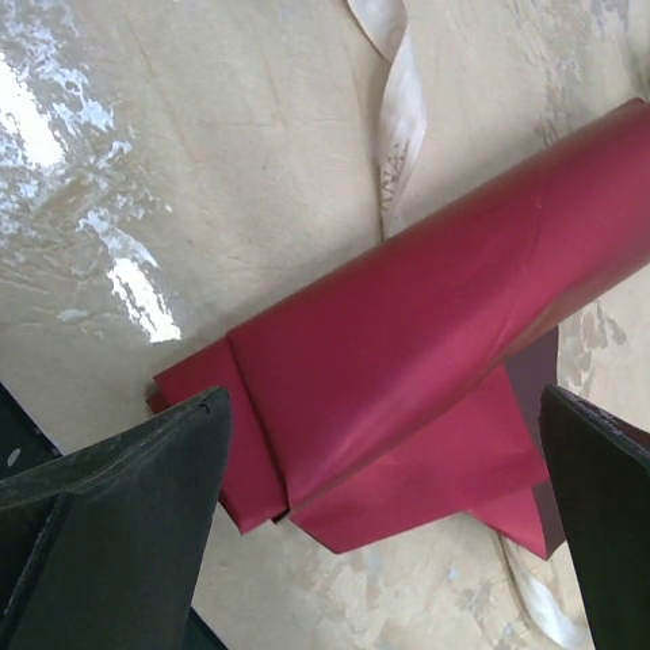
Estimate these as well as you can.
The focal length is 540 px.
Within 1.7 centimeters, is the end effector aimed at the dark red paper cone at pixel <371, 366>? nope
How much more forward travel do the fingers need to be level with the dark red paper cone at pixel <371, 366>? ~3.4 centimeters
